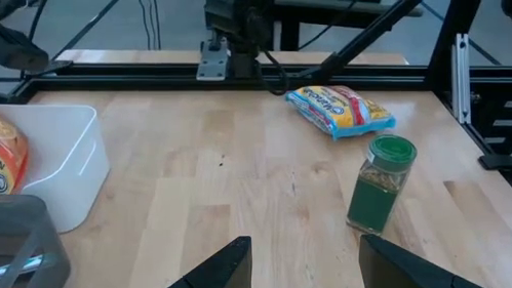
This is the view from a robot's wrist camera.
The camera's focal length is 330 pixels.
Advising a photographer using on-camera flash on two matching objects: which risks being underexposed, the green-lidded spice jar or the packet @ (x=344, y=114)?
a) the green-lidded spice jar
b) the packet
Answer:
b
Moving sideways, through which edge could the green-lidded spice jar leave the frame after the shorter trip: right or left?
a) left
b) right
Answer:
b
If this were one lens of a stereo pair, which would show the larger disparity between left and right images: the green-lidded spice jar or the packet @ (x=344, y=114)?
a) the green-lidded spice jar
b) the packet
Answer:
a
Suppose the planner mirrors the frame horizontally. Which side, left or right, holds the green-lidded spice jar?
a) left
b) right
Answer:
a
